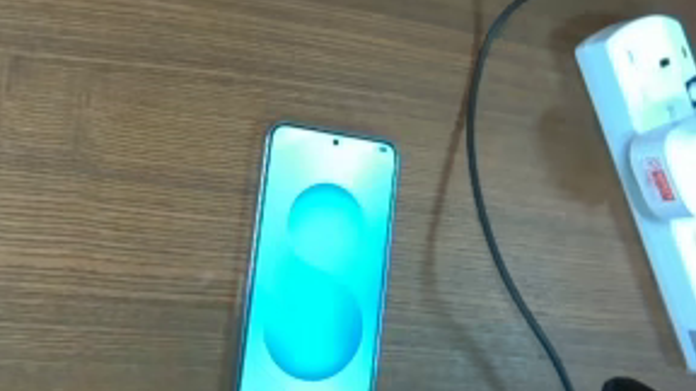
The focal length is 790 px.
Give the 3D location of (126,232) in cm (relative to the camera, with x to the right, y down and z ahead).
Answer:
(-10.2, 1.7, 35.3)

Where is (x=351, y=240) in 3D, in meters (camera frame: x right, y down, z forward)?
(0.000, 0.021, 0.394)

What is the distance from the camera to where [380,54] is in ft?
1.364

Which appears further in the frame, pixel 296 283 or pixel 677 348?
pixel 677 348

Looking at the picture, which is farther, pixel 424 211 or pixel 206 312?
pixel 424 211

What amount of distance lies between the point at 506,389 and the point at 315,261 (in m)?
0.134

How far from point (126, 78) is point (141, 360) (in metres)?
0.131

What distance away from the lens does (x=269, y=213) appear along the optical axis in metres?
0.377

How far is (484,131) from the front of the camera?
443mm

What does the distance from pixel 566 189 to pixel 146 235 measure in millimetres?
241

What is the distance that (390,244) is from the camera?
404 millimetres

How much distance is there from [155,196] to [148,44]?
2.85 inches

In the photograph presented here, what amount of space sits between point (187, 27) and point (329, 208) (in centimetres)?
11.3

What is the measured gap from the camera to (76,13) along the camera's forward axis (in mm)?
345

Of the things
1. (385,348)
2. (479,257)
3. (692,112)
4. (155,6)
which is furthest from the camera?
(692,112)

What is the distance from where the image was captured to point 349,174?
39.5 centimetres

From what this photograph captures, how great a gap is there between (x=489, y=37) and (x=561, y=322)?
0.162 metres

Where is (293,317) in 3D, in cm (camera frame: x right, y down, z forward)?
(-2.8, 5.8, 38.0)

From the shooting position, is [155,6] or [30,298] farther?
[155,6]

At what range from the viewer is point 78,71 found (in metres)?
0.345

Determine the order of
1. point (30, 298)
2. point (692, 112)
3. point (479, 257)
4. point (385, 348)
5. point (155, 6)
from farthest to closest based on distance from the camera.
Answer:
point (692, 112) → point (479, 257) → point (385, 348) → point (155, 6) → point (30, 298)

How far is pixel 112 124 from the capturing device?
35.1cm

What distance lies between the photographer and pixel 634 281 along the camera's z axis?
1.589 feet
